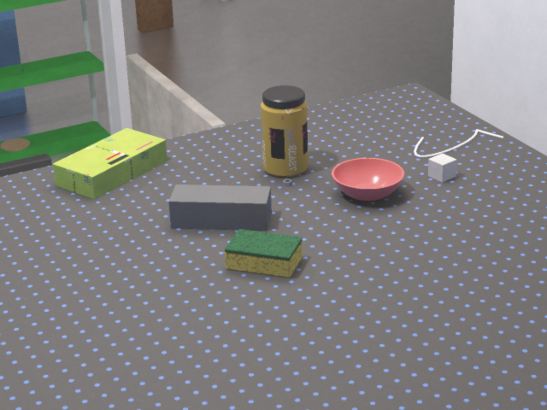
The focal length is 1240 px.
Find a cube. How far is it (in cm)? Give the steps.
Pixel: (442, 167)
Opposite edges: (442, 154), (442, 182)
Apparent span = 182 - 154 = 28 px
Actual span ≈ 4.7 cm
Depth = focal length × actual span / apparent span = 1240 × 4.7 / 28 = 208.1 cm
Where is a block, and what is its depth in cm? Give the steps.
Pixel: (220, 207)
Opposite edges: (169, 206), (271, 208)
Apparent span = √((271 - 169)² + (208 - 206)²) = 102 px
Actual span ≈ 15.1 cm
Depth = focal length × actual span / apparent span = 1240 × 15.1 / 102 = 183.6 cm
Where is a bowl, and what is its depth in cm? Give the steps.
Pixel: (367, 178)
Opposite edges: (334, 179), (402, 179)
Apparent span = 402 - 334 = 68 px
Actual span ≈ 10.5 cm
Depth = focal length × actual span / apparent span = 1240 × 10.5 / 68 = 191.5 cm
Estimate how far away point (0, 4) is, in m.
3.709
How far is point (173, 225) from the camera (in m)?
1.855
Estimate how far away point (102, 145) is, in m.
2.039
